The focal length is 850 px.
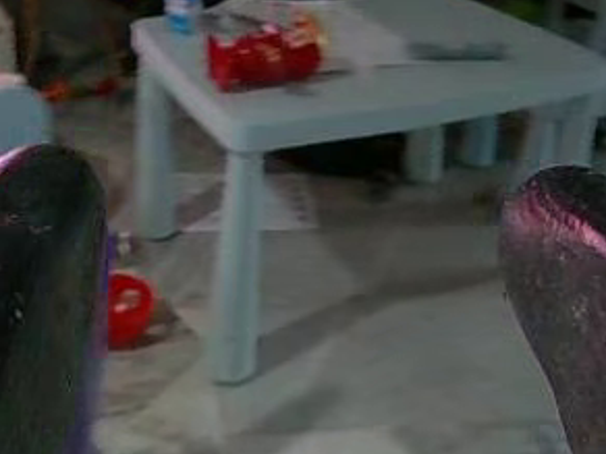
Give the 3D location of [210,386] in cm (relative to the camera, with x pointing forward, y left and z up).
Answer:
(133.5, 14.5, -24.3)

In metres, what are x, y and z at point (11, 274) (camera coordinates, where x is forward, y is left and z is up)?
(0.070, 0.024, -0.004)

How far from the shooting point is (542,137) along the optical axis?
5.418 ft

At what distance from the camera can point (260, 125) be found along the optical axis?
3.673 feet

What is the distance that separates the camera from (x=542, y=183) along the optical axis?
3.80 inches

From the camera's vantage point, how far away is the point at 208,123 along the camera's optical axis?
3.844 feet

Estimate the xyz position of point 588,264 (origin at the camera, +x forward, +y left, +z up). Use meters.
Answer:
(0.084, -0.027, -0.003)

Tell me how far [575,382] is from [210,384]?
1.276 metres

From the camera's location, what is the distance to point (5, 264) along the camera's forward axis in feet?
0.232

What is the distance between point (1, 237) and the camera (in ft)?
0.243

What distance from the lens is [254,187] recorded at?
1.178 m

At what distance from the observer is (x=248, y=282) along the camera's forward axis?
125.3 cm

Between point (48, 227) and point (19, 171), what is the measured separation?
0.014m

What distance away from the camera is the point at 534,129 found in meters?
1.684
